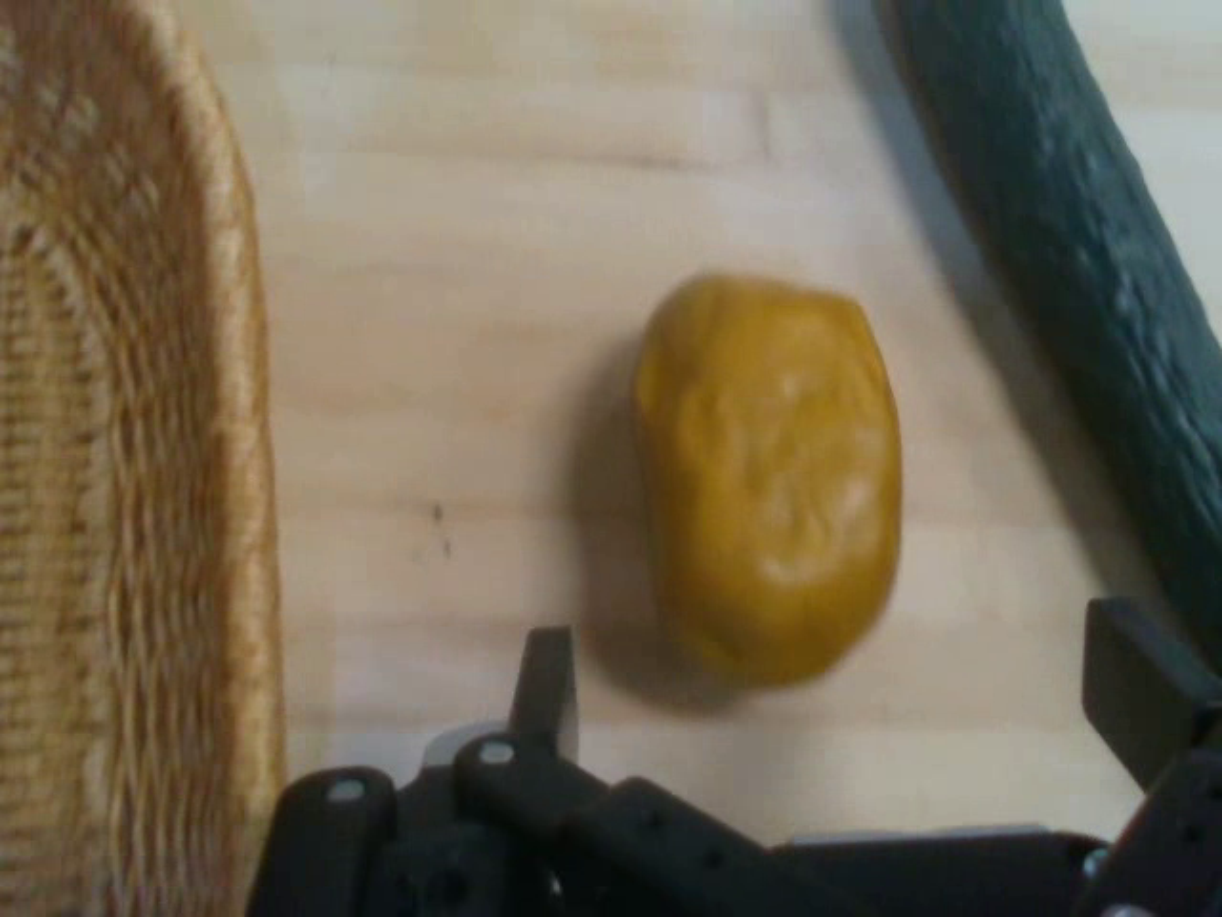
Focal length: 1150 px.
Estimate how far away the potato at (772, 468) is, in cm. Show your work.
True span ≈ 8.7 cm
Edges: (747, 277), (802, 682)
Span in pixels = √((802 - 747)² + (682 - 277)²) = 409 px
Distance = focal length × true span / span in pixels = 1150 × 8.7 / 409 = 24.5 cm
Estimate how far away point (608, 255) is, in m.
0.30
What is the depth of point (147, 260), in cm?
25.9
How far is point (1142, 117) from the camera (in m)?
0.33
